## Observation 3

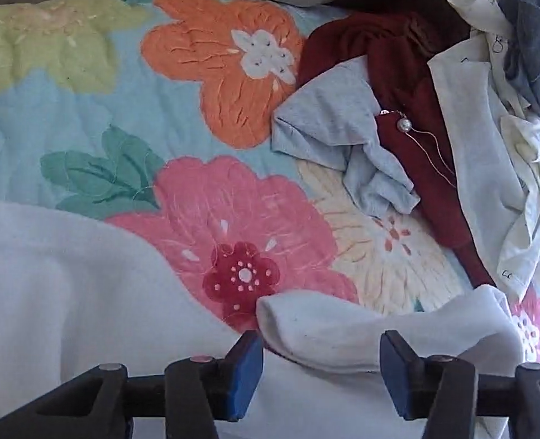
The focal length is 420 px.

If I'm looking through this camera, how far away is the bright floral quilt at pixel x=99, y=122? ~0.215 m.
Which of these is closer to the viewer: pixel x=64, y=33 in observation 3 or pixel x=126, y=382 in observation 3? Pixel x=126, y=382 in observation 3.
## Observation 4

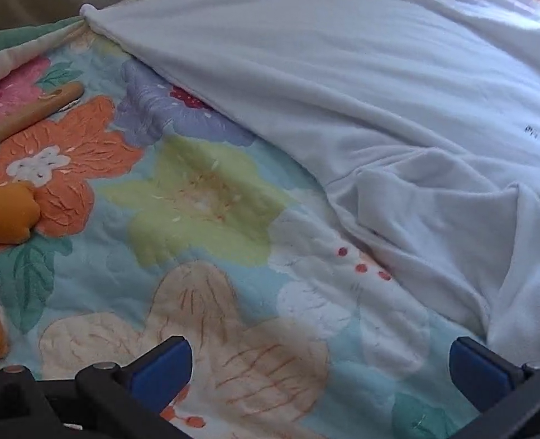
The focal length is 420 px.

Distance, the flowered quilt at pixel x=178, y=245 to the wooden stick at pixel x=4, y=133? ~0.251 m.
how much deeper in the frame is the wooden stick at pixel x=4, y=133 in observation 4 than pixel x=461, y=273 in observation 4 ~0.111 m.
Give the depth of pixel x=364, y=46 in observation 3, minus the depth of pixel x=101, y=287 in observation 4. 0.090 m.
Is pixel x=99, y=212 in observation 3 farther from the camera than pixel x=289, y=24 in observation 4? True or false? False.
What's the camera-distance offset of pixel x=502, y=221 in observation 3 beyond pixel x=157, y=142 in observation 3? ~0.083 m.
